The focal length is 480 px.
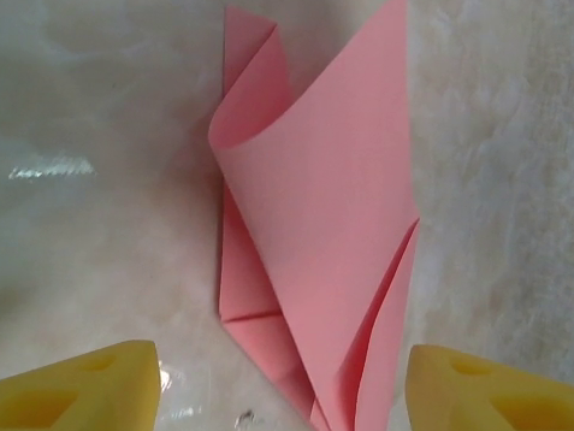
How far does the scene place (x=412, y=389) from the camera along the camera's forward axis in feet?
0.306

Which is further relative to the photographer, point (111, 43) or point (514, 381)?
point (111, 43)

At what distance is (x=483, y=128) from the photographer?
0.900 feet

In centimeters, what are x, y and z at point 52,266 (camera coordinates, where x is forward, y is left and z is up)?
(10.8, 5.4, -1.2)

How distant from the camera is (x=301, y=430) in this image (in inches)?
7.11

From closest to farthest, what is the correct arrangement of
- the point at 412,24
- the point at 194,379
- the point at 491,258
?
the point at 194,379 → the point at 412,24 → the point at 491,258

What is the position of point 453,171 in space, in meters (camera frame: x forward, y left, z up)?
(0.252, -0.088, 0.023)

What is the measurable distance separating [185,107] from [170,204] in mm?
27

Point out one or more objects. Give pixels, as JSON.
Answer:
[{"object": "paper", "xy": [324, 261]}]

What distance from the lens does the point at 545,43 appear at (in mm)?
345

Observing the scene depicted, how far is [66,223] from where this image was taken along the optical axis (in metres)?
0.109

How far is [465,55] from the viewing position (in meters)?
0.249

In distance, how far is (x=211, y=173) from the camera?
0.137 metres

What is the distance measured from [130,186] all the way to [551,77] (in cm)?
35.9

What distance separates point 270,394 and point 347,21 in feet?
0.452

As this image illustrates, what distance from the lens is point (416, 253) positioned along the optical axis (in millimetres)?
231

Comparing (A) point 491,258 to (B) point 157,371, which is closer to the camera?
(B) point 157,371

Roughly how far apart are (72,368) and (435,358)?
0.062 metres
